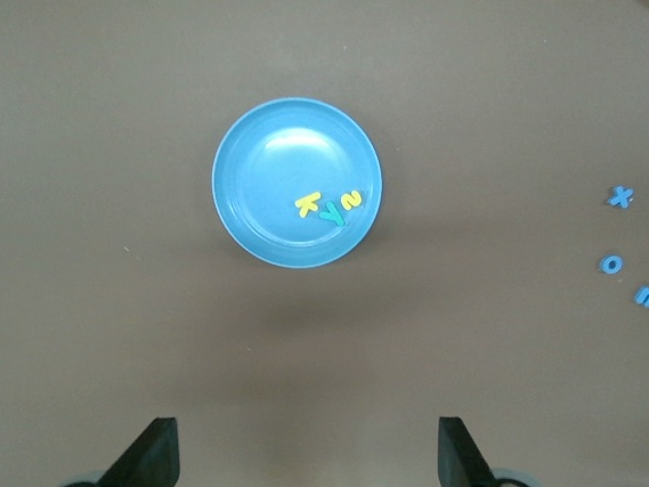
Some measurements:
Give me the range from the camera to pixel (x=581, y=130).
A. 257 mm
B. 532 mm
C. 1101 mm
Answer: B
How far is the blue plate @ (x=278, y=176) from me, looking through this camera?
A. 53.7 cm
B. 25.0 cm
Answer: A
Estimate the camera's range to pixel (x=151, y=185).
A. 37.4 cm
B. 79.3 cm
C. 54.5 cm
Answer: C
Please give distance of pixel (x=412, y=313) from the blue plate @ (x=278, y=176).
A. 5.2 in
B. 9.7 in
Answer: B
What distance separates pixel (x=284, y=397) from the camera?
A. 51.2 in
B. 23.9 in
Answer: B
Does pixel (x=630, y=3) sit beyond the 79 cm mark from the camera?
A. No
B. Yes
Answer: A
